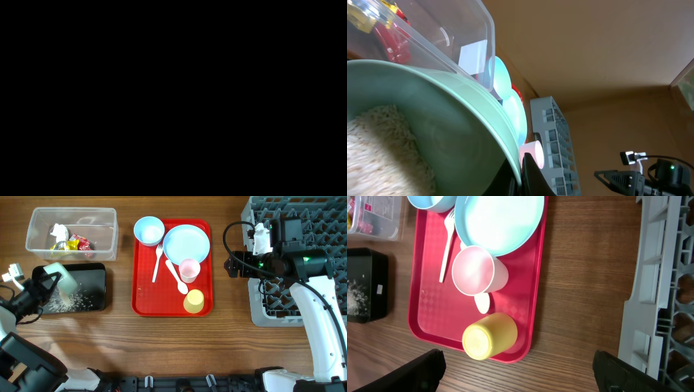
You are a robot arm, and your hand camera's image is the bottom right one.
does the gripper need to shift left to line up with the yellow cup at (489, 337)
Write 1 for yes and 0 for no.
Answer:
1
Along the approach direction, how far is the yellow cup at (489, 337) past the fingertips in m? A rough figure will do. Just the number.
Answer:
0.14
